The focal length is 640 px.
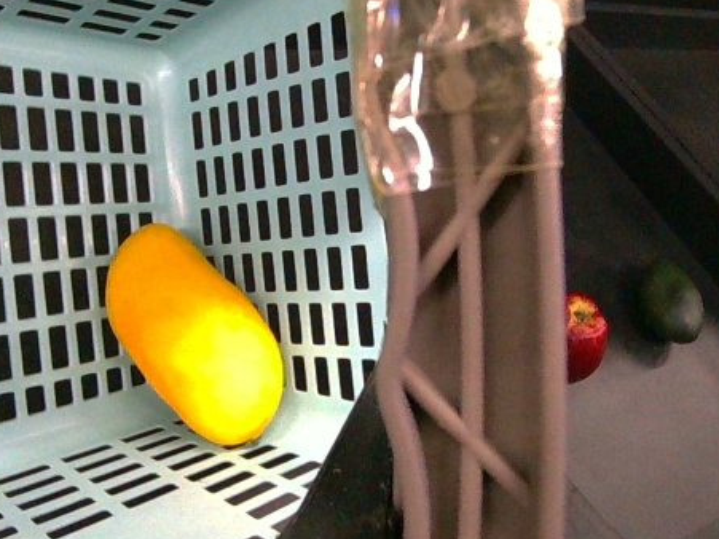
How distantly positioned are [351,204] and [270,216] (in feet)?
0.169

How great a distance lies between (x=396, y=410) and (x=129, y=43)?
1.013 ft

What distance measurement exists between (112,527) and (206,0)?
0.732ft

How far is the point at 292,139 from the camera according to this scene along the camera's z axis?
0.282m

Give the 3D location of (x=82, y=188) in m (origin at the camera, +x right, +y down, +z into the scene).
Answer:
(-0.139, -0.040, 0.317)

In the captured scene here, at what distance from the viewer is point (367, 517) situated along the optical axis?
6.9 centimetres

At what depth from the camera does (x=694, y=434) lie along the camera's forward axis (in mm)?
638

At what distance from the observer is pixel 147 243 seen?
297 mm

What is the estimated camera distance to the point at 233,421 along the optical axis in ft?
0.949

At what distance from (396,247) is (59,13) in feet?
0.905

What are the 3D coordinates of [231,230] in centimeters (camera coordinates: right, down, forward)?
(-6.4, -2.0, 32.1)

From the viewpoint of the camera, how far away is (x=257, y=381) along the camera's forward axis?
11.37 inches

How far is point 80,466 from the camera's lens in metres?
0.280

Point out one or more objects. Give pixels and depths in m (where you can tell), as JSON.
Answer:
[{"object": "yellow mango", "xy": [193, 335], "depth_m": 0.276}, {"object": "red apple", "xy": [584, 335]}, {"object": "dark green fruit", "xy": [670, 305], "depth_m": 0.691}]

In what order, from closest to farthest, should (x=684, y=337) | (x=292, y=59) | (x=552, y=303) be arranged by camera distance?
(x=552, y=303), (x=292, y=59), (x=684, y=337)

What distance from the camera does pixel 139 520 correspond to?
23.9cm

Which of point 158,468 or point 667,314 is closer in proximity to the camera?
point 158,468

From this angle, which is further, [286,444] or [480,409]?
[286,444]
